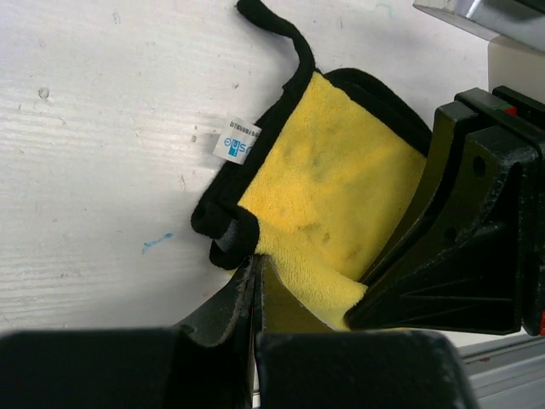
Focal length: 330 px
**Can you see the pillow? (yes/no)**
no

**I'd like the distance from the camera to the spot at pixel (490,81).**
The depth is 5.9 inches.

**Could you estimate how far the spot at pixel (358,14) is from the camera?**
It's about 7.9 inches away.

**What's the camera's distance to the yellow towel at (333,195)?**
7.4 inches, roughly.

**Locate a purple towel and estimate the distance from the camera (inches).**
I don't see any purple towel in this image.

